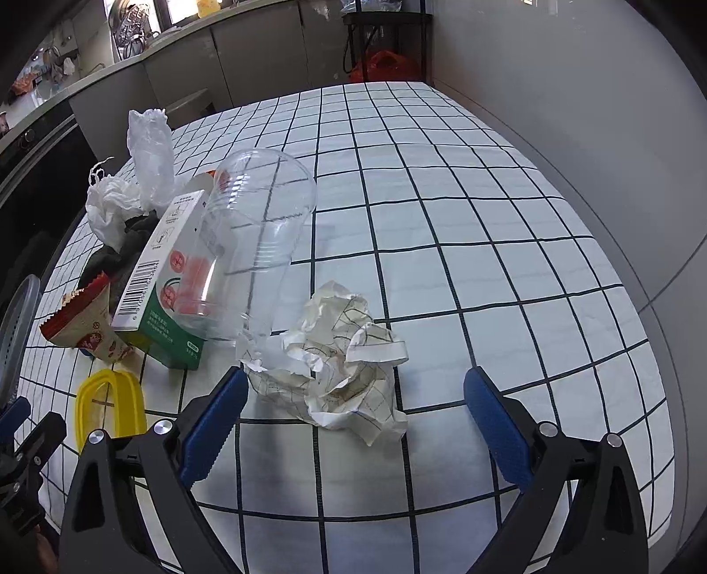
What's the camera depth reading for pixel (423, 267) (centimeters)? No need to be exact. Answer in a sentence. It's about 15cm away.
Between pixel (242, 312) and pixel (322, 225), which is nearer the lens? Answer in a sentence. Pixel (242, 312) is in front.
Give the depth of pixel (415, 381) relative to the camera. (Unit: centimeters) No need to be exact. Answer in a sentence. It's 12cm away.
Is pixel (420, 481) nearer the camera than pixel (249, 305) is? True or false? True.
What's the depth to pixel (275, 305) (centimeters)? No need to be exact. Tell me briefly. Close to 15cm.
